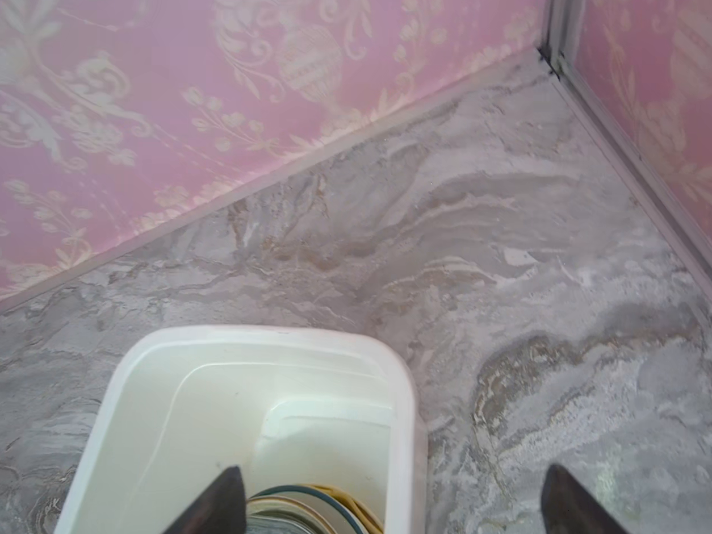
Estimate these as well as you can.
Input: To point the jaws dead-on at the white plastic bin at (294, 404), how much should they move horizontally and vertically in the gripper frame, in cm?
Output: left by 10.7 centimetres, down by 22.7 centimetres
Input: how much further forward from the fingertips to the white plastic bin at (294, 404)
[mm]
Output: approx. 257 millimetres
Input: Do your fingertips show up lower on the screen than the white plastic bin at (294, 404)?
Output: yes
